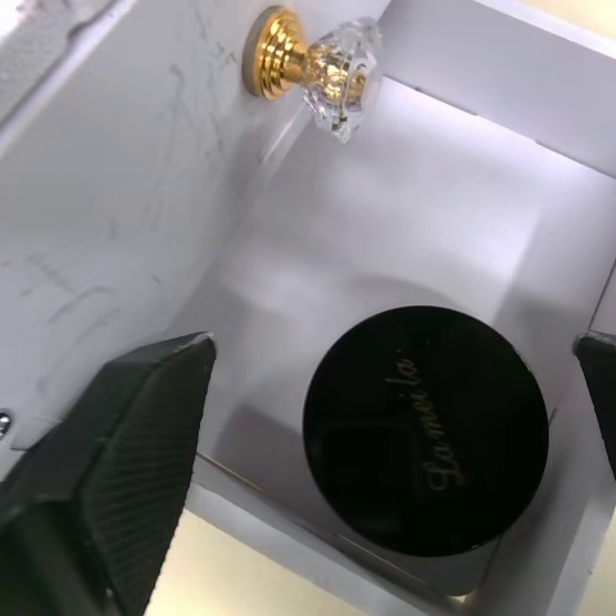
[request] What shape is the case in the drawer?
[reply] It is round, like a flat disc.
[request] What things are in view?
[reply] A white drawer with a clear and gold knob, a black case with gold lettering inside it, and black gripper fingers at the edges.
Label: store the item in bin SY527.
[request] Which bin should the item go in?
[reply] Bin SY527.
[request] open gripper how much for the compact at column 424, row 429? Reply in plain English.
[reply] Somewhere near 4.2 cm.
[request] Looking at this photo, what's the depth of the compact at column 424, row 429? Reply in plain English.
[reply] Around 8.5 cm.
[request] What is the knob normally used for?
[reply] It is used for pulling the drawer open and pushing it shut.
